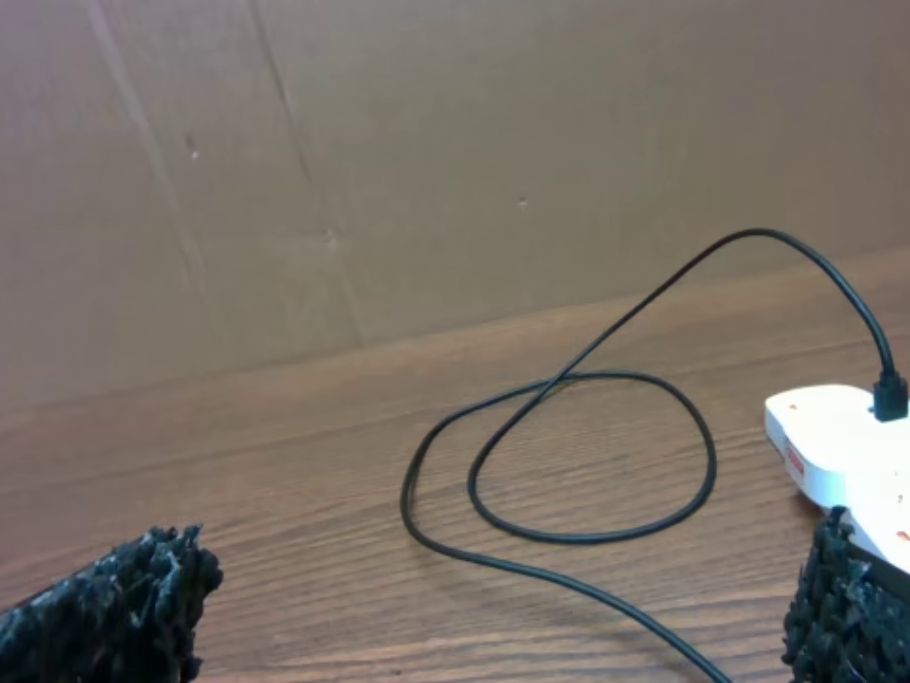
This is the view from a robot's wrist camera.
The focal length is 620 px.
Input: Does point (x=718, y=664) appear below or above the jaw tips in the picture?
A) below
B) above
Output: A)
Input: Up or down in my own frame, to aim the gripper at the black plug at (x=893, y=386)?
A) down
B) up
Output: A)
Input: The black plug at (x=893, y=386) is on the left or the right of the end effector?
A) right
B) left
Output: A)
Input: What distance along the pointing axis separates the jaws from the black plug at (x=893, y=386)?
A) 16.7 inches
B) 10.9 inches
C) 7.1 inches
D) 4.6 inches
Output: C)
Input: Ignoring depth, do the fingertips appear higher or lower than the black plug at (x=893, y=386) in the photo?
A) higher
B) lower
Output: B)
